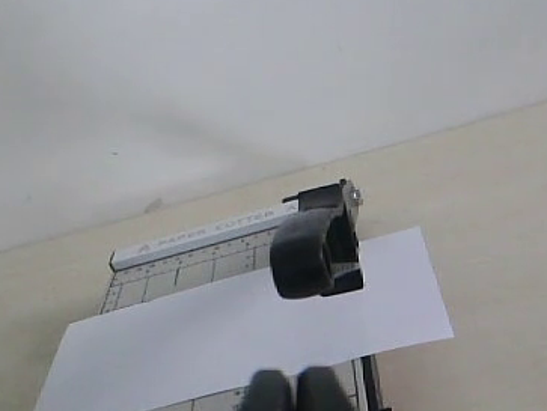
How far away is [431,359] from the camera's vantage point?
1.403 ft

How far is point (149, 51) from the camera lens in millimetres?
637

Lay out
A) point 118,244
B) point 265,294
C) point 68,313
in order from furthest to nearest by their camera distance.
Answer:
1. point 118,244
2. point 68,313
3. point 265,294

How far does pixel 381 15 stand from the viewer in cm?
61.4

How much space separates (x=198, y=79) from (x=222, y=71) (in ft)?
0.074

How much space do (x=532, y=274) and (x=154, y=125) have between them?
14.28 inches

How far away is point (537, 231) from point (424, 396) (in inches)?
6.27

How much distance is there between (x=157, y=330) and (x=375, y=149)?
0.968 feet

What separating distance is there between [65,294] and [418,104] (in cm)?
34.8

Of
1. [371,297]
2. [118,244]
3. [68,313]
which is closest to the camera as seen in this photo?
[371,297]

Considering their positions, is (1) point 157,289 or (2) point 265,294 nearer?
(2) point 265,294

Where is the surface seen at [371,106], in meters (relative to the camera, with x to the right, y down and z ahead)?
(0.087, -0.088, 0.658)

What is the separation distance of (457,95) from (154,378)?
14.66 inches

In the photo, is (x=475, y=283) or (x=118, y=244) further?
(x=118, y=244)

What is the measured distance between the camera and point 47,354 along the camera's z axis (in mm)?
568

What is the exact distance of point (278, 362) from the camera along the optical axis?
41.2 cm

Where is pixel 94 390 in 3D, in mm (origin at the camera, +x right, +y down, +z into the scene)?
(-107, 111, 446)

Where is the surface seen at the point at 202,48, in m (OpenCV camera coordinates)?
(-0.060, -0.132, 0.634)

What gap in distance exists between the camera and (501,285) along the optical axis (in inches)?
18.24

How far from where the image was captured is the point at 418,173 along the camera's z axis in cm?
62.0

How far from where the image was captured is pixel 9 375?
561 mm

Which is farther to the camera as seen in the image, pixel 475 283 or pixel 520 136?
pixel 520 136

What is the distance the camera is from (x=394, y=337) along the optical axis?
0.395 metres
